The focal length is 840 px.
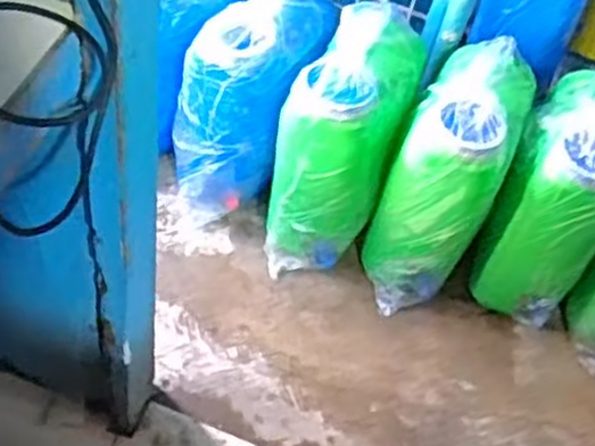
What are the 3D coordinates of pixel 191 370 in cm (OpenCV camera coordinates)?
(-19.2, 26.7, 151.8)

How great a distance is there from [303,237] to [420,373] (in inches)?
13.20

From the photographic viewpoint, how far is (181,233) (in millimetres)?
1717

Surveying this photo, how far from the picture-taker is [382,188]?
156.4 cm

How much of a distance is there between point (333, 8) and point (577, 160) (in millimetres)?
547

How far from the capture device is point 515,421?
154.5 centimetres

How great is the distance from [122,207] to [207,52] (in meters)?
0.609

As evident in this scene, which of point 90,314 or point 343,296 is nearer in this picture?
point 90,314

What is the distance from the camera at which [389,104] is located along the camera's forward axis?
1479 millimetres

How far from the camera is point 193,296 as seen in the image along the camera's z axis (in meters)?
1.643

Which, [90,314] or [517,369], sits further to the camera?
[517,369]

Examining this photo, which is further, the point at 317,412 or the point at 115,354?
the point at 317,412

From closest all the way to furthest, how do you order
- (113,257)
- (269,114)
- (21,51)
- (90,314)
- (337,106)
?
(21,51)
(113,257)
(90,314)
(337,106)
(269,114)

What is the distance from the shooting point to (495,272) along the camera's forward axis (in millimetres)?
1609

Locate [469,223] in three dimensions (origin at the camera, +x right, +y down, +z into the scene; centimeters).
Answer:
(30.3, 0.1, 151.6)

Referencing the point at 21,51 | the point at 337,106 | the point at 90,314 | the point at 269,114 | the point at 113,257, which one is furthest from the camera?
the point at 269,114

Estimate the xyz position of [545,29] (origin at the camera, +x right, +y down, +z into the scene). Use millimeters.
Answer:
(456, -358, 1590)

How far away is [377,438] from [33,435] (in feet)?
1.924

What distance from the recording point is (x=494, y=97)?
144.4cm

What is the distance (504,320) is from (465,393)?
7.17 inches

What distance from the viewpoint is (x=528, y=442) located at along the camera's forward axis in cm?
152.2

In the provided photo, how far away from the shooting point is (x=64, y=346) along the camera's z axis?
1287mm

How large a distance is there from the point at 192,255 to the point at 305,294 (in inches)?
9.75
